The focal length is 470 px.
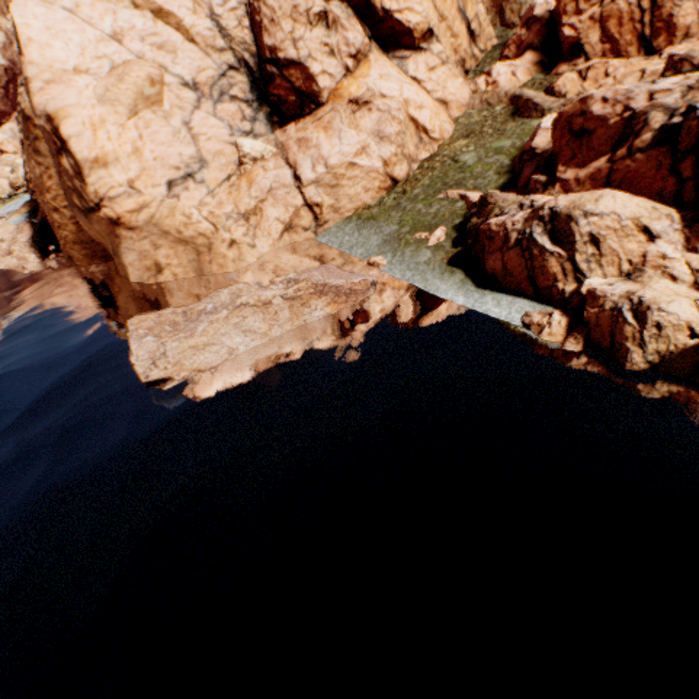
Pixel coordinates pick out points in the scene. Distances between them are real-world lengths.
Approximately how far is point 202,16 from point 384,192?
22468 mm

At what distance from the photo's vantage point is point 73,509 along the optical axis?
17.1 meters

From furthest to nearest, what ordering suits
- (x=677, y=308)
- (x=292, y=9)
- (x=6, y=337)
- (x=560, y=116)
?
(x=292, y=9) → (x=6, y=337) → (x=560, y=116) → (x=677, y=308)

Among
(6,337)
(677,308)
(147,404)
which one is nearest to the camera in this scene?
(677,308)

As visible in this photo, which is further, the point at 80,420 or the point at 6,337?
the point at 6,337

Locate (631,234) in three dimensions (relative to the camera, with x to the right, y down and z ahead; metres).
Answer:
(11.96, -4.89, 18.34)

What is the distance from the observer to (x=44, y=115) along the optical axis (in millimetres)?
33219

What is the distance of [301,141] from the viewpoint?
3848 centimetres

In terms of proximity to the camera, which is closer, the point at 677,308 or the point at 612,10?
the point at 677,308

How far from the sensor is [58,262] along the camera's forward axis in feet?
143

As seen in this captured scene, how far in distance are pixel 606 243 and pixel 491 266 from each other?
18.2ft

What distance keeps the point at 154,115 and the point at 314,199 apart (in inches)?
579

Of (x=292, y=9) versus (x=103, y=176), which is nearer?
(x=103, y=176)

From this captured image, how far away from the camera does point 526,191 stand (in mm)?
26108

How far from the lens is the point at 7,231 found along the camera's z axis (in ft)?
194

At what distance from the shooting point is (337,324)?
23.9 m

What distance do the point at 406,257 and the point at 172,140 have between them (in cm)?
2328

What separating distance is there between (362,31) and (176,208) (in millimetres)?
23139

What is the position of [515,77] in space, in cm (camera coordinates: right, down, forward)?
(1557, -2555, 4053)

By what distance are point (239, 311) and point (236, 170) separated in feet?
70.8

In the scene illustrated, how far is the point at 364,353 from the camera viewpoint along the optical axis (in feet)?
69.5

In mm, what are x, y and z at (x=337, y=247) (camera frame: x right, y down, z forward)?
(-702, -7428, 33092)

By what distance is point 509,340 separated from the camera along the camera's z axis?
64.5ft
